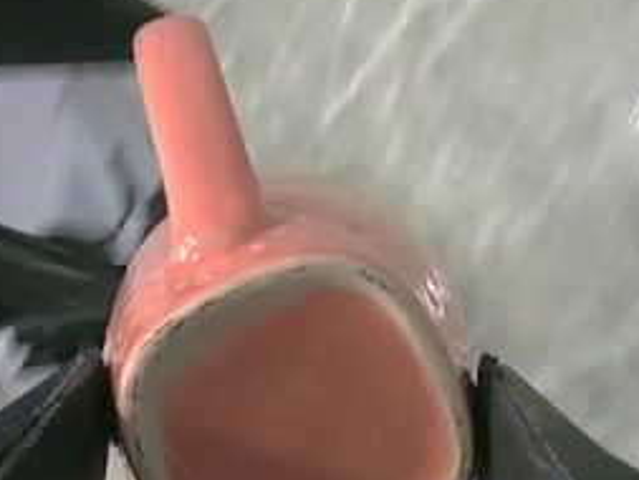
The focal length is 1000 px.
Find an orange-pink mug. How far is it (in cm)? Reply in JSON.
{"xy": [286, 352], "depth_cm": 12.7}
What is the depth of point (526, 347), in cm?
46.7
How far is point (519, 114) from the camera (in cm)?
46.1
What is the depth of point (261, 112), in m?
0.638
